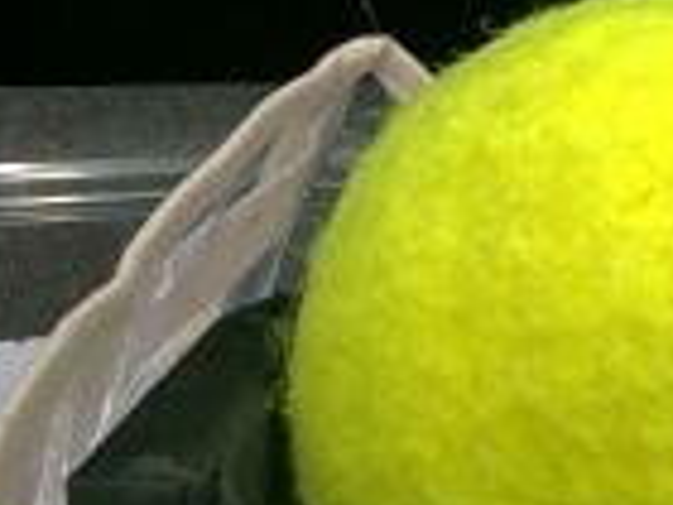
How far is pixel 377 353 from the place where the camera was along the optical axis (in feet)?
0.227

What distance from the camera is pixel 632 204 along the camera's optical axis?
0.059 metres

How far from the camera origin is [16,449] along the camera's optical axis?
16.5 centimetres

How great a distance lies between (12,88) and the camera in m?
1.469

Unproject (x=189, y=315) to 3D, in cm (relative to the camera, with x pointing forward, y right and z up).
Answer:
(25.9, -3.2, -1.5)

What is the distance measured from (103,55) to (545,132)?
55.34 inches

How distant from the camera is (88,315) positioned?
0.183 meters

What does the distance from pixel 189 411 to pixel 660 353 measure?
0.038 metres

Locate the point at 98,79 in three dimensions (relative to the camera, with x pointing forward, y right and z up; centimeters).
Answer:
(145.4, -29.1, 22.0)

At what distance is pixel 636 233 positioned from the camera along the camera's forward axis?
0.058 metres

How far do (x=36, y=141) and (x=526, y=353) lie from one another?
4.617 ft

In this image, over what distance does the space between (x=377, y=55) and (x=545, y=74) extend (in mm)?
189

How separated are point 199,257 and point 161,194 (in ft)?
3.659

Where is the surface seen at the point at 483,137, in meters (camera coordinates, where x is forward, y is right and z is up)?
(0.067, 0.009, 0.007)

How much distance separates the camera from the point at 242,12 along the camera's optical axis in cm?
137.4

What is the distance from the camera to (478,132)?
0.222 feet

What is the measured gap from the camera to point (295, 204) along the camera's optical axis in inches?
11.08
